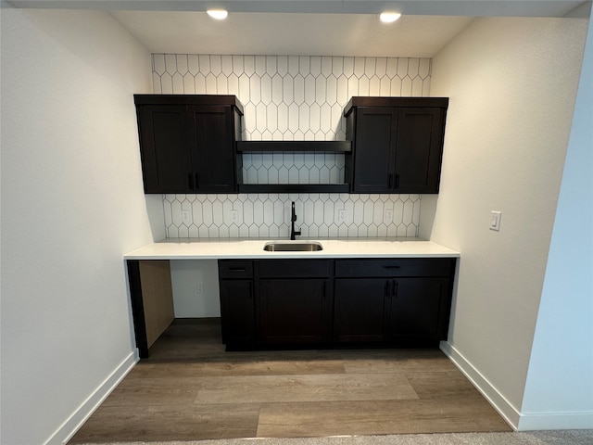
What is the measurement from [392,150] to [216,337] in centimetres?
233

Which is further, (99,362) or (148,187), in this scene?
(148,187)

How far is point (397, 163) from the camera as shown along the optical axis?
216 centimetres

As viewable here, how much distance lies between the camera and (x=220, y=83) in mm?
2314

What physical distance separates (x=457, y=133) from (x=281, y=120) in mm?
1516

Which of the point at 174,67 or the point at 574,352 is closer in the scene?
the point at 574,352

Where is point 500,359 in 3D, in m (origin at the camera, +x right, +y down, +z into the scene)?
(1.29, 0.86, 1.55)

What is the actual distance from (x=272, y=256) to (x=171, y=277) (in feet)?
4.34

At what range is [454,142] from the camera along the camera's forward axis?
1.98 metres

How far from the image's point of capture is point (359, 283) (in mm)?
2002

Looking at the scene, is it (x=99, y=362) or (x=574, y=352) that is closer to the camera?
(x=574, y=352)

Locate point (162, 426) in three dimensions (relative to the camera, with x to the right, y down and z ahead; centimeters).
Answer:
(-79, 121, 145)

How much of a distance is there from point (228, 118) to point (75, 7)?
1.03m

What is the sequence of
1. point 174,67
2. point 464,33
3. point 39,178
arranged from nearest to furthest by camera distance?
1. point 39,178
2. point 464,33
3. point 174,67

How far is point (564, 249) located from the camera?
4.08ft

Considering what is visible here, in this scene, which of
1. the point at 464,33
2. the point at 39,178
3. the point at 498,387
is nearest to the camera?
the point at 39,178

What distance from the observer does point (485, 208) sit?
1.66 meters

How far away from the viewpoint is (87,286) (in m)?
1.51

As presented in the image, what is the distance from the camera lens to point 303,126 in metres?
2.41

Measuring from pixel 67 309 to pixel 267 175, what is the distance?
175 cm

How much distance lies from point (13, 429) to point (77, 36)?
6.73 feet

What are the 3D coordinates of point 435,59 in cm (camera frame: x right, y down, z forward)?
(129, -150, 227)

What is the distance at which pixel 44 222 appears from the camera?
1.24 meters
